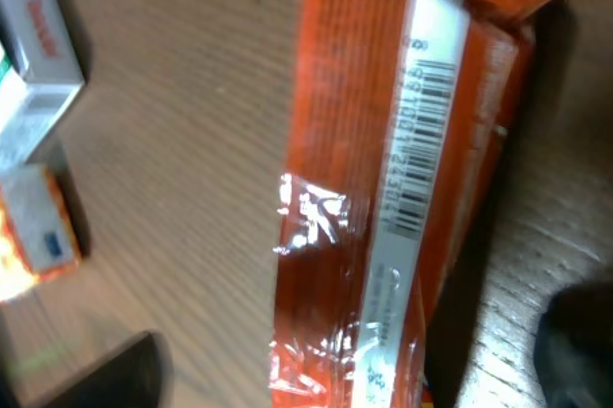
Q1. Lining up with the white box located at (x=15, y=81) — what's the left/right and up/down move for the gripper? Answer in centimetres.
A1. left: 12.6 and up: 4.4

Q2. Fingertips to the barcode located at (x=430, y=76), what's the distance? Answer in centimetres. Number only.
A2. 6.2

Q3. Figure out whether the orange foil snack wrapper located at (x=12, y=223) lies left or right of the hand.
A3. left

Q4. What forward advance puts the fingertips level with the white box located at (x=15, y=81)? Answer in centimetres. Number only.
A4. 9.8

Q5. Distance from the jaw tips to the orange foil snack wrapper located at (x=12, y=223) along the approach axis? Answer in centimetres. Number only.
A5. 10.1

